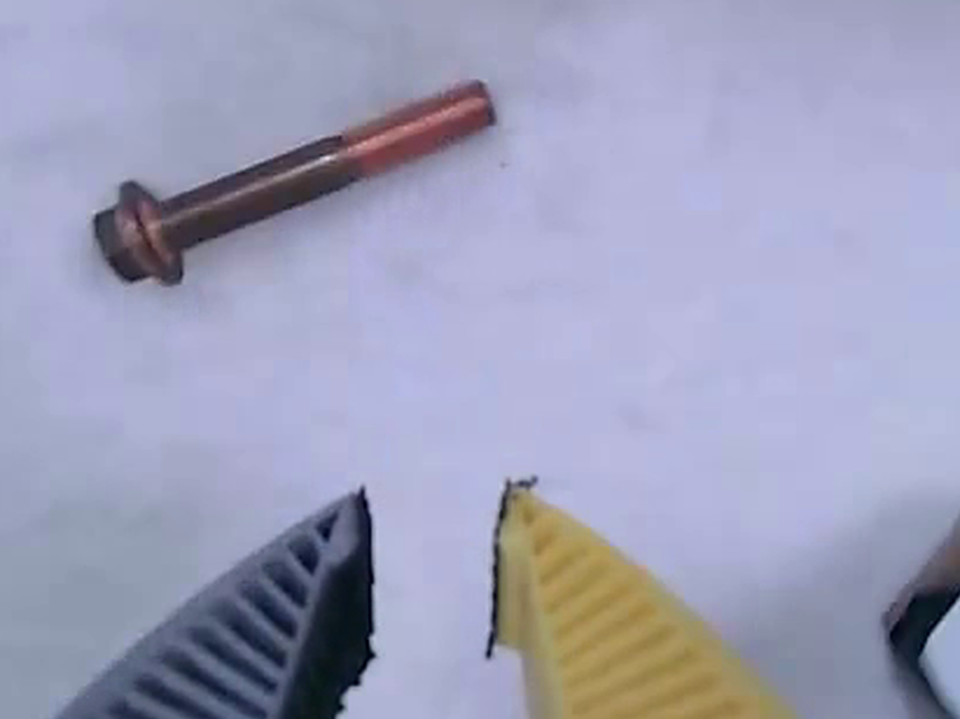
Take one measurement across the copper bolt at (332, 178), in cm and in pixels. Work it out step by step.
Physical span ≈ 7.3 cm
Edges: (98, 248), (461, 141)
Span in the image = √((461 − 98)² + (248 − 141)²) = 378 px
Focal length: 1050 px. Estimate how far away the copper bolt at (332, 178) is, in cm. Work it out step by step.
Distance = focal length × physical span / span in the image = 1050 × 7.3 / 378 = 20.3 cm
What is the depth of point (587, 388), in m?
0.218
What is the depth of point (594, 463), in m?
0.225
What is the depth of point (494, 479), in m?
0.227
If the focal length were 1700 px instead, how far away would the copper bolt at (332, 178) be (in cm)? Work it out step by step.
Distance = focal length × physical span / span in the image = 1700 × 7.3 / 378 = 32.8 cm
